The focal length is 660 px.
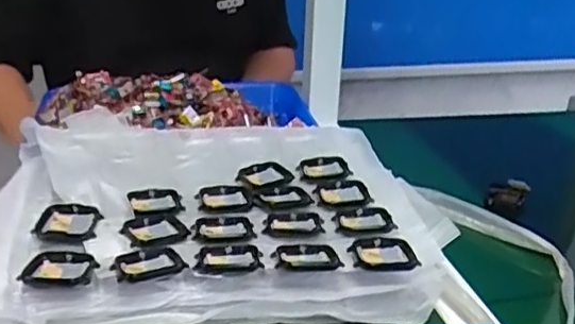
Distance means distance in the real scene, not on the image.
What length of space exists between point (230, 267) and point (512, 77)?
1276 mm

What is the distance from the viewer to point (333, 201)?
21.78 inches

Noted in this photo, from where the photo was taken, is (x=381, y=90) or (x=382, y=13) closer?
(x=382, y=13)

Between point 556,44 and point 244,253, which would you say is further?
point 556,44

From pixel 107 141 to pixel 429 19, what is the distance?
3.280 ft

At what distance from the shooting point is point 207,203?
0.55 metres

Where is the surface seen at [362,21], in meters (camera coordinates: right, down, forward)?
(0.151, -0.280, 1.316)

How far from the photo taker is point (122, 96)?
0.76 m

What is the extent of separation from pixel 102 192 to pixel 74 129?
14.8 centimetres

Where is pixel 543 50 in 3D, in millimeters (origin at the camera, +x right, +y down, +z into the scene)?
(666, -290, 1719)

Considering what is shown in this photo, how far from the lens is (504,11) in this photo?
1.59m

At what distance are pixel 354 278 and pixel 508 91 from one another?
1261 mm

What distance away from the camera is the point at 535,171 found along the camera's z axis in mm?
969

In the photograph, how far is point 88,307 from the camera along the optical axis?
43.8cm

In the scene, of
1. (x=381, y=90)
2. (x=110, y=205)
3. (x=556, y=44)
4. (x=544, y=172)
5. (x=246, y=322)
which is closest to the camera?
(x=246, y=322)

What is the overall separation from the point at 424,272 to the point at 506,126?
1.763ft

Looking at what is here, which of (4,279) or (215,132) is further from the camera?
(215,132)

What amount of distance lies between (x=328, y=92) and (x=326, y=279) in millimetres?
387

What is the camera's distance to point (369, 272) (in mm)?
468

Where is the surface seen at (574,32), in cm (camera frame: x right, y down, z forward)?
(74.3, -33.6, 171.4)

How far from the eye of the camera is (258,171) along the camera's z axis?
59.4 cm

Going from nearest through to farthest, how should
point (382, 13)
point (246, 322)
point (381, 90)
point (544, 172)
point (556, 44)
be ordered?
point (246, 322) < point (544, 172) < point (382, 13) < point (381, 90) < point (556, 44)

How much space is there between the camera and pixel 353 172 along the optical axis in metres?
0.59
